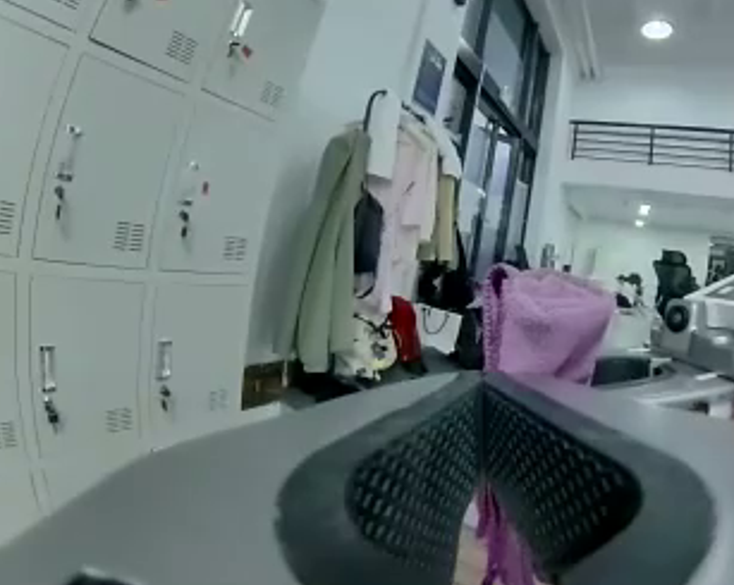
What's the range from the camera to the purple cloth near (536, 321)?
From the lens, the purple cloth near (536, 321) is about 0.4 feet away.
What's the range from the camera to the point at (240, 60)?
From the lens, the point at (240, 60) is about 2.9 feet away.
What's the range from the camera to the point at (711, 120)?
From the lens, the point at (711, 120) is about 12.5 feet away.
What's the range from the camera to the point at (383, 25)?
From the lens, the point at (383, 25) is about 5.9 feet away.
What's the range from the camera to the point at (673, 103)?
From the lens, the point at (673, 103) is about 13.7 feet away.
What's the range from the camera to the point at (684, 65)?
From the lens, the point at (684, 65) is about 12.7 feet away.
